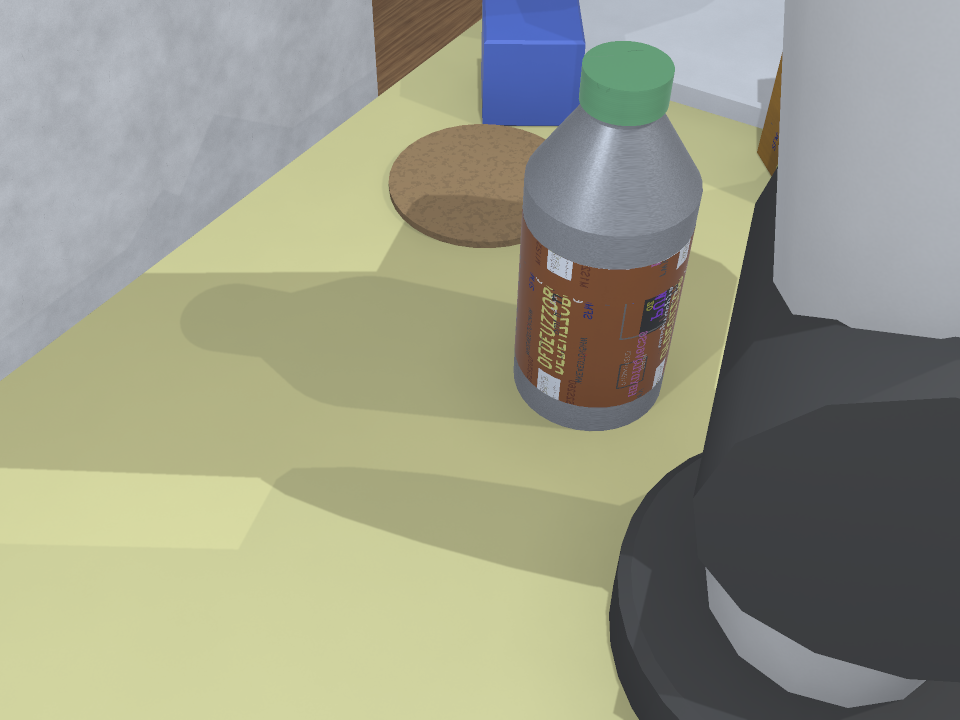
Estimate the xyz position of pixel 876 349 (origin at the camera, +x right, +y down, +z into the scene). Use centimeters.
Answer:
(7.9, -0.2, 21.0)

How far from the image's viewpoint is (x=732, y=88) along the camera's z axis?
595 millimetres

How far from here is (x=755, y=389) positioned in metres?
0.23

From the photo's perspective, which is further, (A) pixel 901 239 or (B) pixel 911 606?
(B) pixel 911 606

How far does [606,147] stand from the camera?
346 mm

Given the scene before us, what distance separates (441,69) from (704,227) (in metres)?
0.19

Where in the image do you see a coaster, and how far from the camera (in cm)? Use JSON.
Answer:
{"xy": [465, 184], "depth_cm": 53.1}

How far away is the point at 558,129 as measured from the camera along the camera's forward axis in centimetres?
36.6

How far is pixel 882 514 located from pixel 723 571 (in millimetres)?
45

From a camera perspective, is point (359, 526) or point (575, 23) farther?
point (575, 23)

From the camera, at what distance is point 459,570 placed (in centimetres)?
38.4

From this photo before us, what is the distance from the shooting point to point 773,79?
1.975 ft

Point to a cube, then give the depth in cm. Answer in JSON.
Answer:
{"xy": [530, 61], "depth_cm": 54.2}

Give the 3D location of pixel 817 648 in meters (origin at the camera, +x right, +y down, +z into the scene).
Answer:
(0.085, 0.073, 0.266)

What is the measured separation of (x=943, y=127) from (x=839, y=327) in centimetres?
5.3

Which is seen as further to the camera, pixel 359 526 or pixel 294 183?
pixel 294 183

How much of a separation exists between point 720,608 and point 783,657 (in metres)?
0.03

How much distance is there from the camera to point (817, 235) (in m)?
0.21

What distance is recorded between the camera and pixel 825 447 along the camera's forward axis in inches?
8.41
